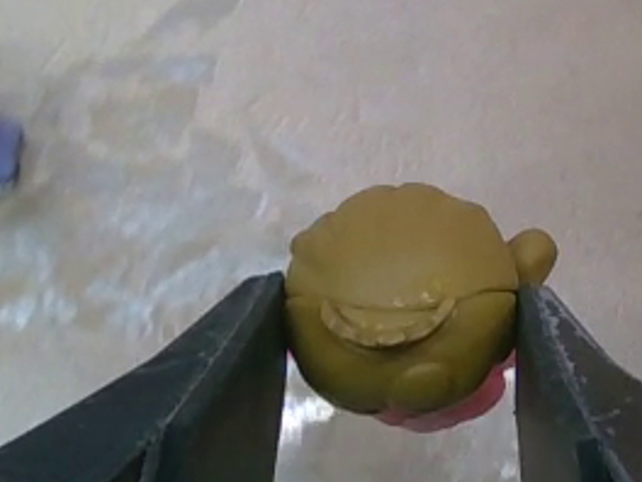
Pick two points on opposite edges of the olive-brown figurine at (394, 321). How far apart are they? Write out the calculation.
Actual size ≈ 3.4 cm
Edge pixels: (358, 412), (446, 196)
Size in the image = √((446 − 358)² + (412 − 196)²) = 233 px
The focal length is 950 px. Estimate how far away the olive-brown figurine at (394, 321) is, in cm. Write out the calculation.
Depth = focal length × actual size ÷ size in the image = 950 × 3.4 ÷ 233 = 13.9 cm
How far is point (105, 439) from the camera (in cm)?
8.6
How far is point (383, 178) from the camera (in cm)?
25.7
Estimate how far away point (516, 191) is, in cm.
26.0
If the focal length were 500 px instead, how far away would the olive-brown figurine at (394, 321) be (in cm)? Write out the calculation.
Depth = focal length × actual size ÷ size in the image = 500 × 3.4 ÷ 233 = 7.3 cm
